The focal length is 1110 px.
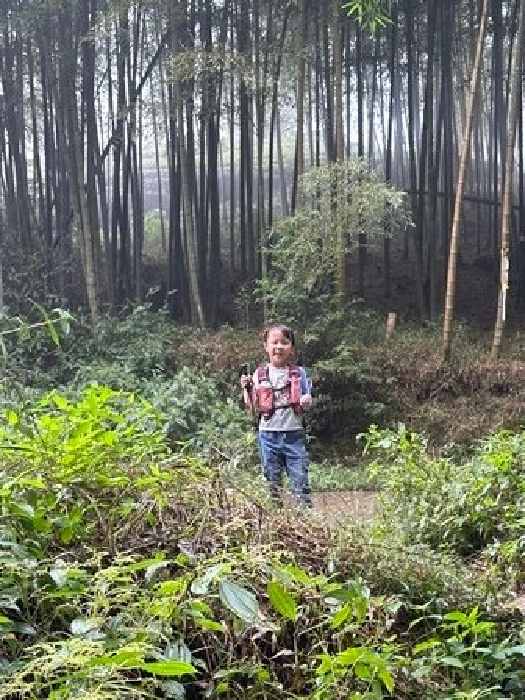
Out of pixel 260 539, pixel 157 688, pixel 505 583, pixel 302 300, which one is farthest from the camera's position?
pixel 302 300

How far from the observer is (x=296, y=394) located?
18.6ft

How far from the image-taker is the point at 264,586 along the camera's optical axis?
8.08 feet

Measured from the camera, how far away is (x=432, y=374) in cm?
1032

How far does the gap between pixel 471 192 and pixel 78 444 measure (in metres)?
11.3

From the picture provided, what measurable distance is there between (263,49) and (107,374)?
3809 millimetres

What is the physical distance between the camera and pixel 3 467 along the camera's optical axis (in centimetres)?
263

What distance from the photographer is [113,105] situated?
12.6m

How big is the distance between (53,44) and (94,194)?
5.22 feet

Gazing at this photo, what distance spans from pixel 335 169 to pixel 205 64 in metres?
1.68

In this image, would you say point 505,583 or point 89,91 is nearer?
point 505,583

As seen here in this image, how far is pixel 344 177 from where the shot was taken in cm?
1106

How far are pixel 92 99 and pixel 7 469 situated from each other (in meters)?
10.3

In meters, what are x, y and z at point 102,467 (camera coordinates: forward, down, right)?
(2.71, 0.29, -0.39)

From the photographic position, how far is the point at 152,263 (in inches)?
538

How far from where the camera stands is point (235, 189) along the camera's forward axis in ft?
42.5

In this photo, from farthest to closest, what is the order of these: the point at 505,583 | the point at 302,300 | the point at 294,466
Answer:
the point at 302,300 > the point at 294,466 > the point at 505,583

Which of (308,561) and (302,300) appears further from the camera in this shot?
(302,300)

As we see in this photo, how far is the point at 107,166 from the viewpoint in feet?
42.9

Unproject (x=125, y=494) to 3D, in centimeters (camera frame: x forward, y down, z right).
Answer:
(269, 35, -33)

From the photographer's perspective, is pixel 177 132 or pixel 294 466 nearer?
pixel 294 466

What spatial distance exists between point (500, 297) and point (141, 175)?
15.2 feet

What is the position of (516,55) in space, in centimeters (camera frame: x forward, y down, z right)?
(1183, -298, 260)
